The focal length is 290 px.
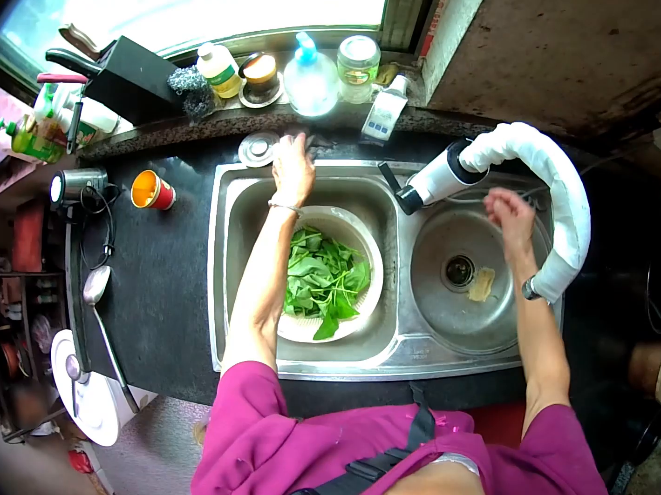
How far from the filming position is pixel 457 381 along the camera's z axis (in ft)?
1.545

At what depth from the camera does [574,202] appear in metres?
0.150

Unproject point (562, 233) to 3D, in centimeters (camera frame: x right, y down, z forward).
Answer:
(18.1, -1.3, 17.0)

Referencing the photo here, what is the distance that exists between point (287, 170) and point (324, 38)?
273mm

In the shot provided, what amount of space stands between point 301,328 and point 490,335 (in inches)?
16.95

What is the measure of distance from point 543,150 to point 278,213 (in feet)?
1.136

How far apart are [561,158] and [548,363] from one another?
0.305 meters

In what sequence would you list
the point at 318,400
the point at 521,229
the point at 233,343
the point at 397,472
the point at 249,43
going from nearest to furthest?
the point at 397,472
the point at 233,343
the point at 521,229
the point at 249,43
the point at 318,400

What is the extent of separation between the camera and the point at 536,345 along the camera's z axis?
0.320 m

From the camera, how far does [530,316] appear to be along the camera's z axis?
1.112 feet

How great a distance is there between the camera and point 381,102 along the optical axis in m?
0.442

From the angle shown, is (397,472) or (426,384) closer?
(397,472)

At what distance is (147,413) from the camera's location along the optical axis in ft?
4.415

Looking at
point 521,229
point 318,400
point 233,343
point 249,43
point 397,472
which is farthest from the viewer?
point 318,400

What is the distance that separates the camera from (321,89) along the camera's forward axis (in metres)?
0.421

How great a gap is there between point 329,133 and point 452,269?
18.59 inches

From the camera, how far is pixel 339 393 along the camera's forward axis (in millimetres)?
491

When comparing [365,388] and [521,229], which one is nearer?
[521,229]

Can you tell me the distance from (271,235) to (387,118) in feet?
0.900

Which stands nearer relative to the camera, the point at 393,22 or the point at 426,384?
the point at 393,22

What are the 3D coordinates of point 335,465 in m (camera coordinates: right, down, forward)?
(-0.004, 0.194, 0.200)

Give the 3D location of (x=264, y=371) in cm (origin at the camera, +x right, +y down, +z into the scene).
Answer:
(-7.3, 12.8, 27.5)

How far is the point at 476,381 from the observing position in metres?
0.476
